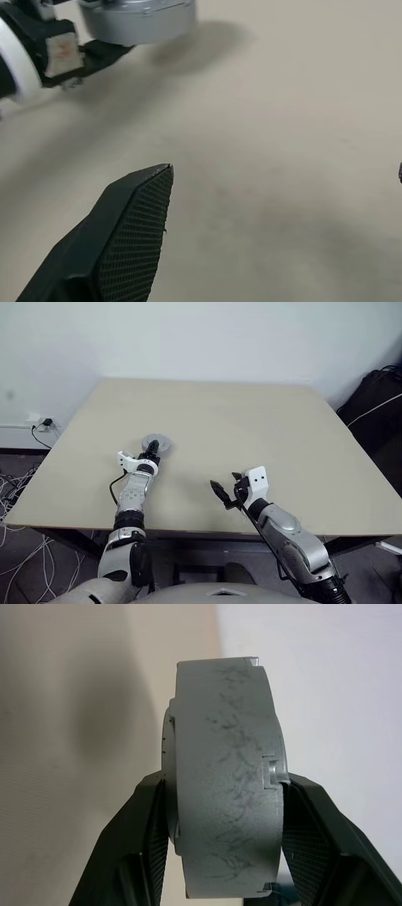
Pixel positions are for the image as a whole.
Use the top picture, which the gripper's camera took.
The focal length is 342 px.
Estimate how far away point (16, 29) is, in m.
0.221
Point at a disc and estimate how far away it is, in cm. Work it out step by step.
Pixel: (144, 4)
Endpoints: (80, 11), (196, 5)
Size in the image = sqrt((196 - 80)^2 + (11 - 5)^2) = 116 px
True size ≈ 9.3 cm
Distance from the camera = focal length * true size / size in the image = 342 * 9.3 / 116 = 27.4 cm
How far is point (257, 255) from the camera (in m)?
0.178
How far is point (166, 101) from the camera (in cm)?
28.9
